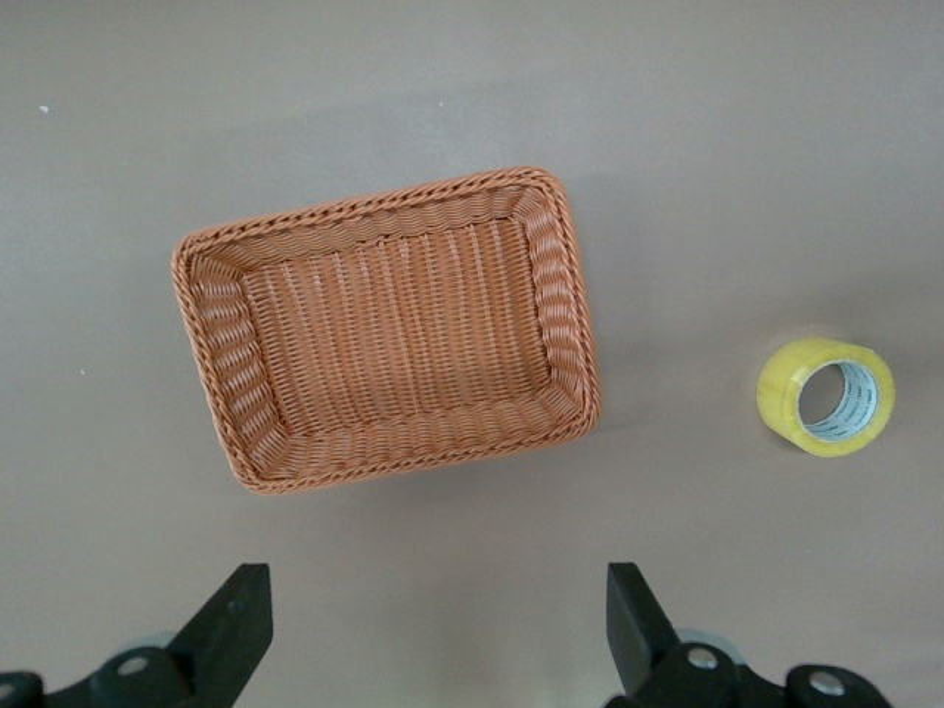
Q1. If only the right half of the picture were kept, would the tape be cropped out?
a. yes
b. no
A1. b

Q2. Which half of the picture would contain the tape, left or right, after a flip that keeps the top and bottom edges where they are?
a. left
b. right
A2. a

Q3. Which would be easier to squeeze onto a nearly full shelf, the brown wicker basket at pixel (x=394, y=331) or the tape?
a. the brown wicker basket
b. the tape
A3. b

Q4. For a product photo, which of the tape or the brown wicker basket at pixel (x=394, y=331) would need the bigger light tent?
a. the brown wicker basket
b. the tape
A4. a

